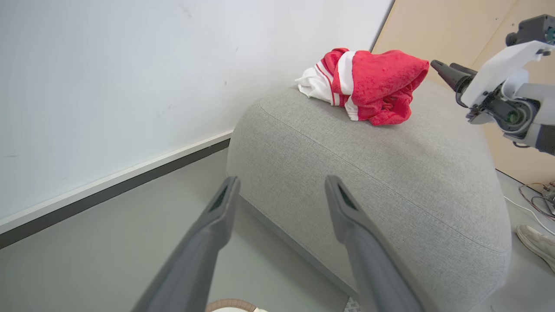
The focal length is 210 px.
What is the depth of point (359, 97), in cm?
37.4
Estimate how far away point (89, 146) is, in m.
0.44
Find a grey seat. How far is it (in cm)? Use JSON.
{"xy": [390, 173], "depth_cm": 34.5}
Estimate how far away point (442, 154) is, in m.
0.39
